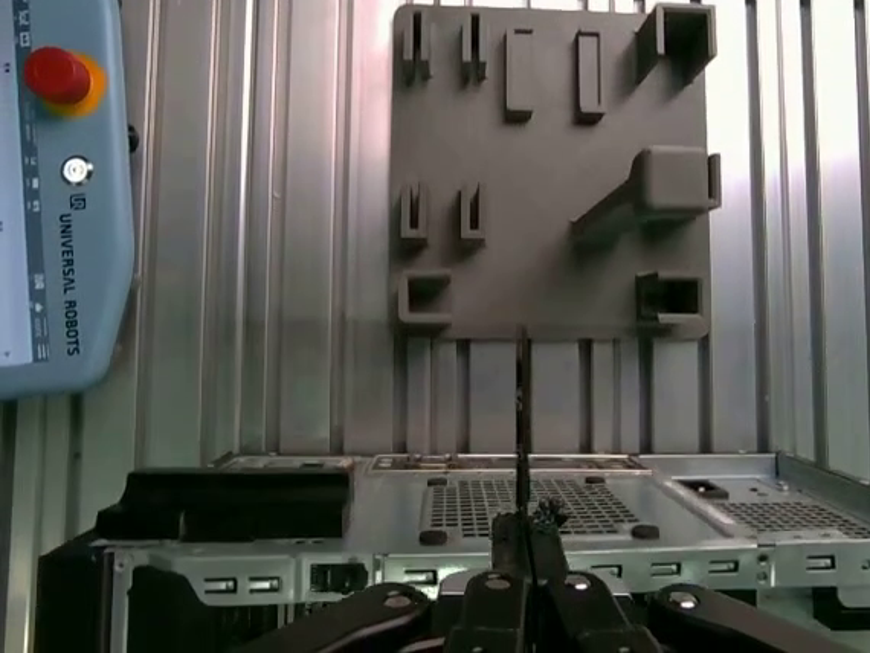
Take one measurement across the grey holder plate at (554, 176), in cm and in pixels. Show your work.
True span: about 21.4 cm
Opposite edges: (555, 12), (555, 337)
Apparent span = 337 - 12 = 325 px
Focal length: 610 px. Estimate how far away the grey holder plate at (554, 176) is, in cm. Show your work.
Distance from the camera = focal length * true span / apparent span = 610 * 21.4 / 325 = 40.2 cm
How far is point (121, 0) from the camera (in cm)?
38.5
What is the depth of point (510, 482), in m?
0.31
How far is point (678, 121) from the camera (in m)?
0.40
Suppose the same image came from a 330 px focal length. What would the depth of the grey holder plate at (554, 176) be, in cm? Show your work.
Distance from the camera = focal length * true span / apparent span = 330 * 21.4 / 325 = 21.7 cm
